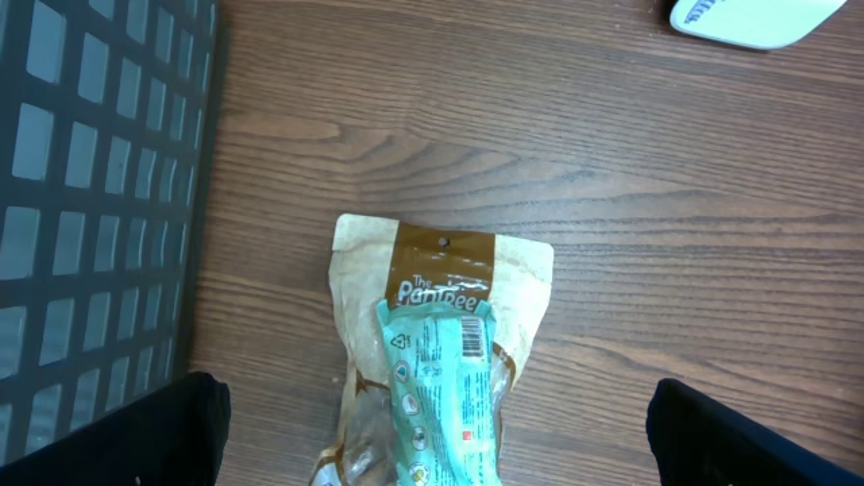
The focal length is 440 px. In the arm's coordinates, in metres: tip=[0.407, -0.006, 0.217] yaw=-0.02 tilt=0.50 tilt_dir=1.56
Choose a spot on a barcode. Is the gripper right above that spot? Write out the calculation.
Barcode: pixel (473, 323)
Spot straight below the gripper: (433, 309)
Gap right in the picture ≈ 0.025 m
Gap up in the picture ≈ -0.008 m
Picture right, in the arm's axes = (cos(yaw), sin(yaw)) = (cos(-0.02), sin(-0.02)) = (1.000, -0.020)
Picture up, in the arm's axes = (-sin(yaw), cos(yaw)) = (0.020, 1.000)
Move = gap right × picture right + gap up × picture up = 0.025 × (1.000, -0.020) + (-0.008) × (0.020, 1.000) = (0.025, -0.009) m
Target = tip + move = (0.407, -0.006) + (0.025, -0.009) = (0.432, -0.015) m
Length of the move = √(0.025² + (-0.009)²) = 0.027 m
Lined up (within 0.02 m)? 0.027 ≥ 0.02, so no
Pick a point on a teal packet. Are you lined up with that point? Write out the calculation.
Teal packet: pixel (436, 335)
Spot straight below the gripper: (433, 309)
Gap right in the picture ≈ 0.002 m
Gap up in the picture ≈ -0.014 m
Picture right, in the arm's axes = (cos(yaw), sin(yaw)) = (cos(-0.02), sin(-0.02)) = (1.000, -0.020)
Picture up, in the arm's axes = (-sin(yaw), cos(yaw)) = (0.020, 1.000)
Move = gap right × picture right + gap up × picture up = 0.002 × (1.000, -0.020) + (-0.014) × (0.020, 1.000) = (0.002, -0.014) m
Target = tip + move = (0.407, -0.006) + (0.002, -0.014) = (0.409, -0.020) m
Length of the move = √(0.002² + (-0.014)²) = 0.014 m
Lined up (within 0.02 m)? 0.014 < 0.02, so yes
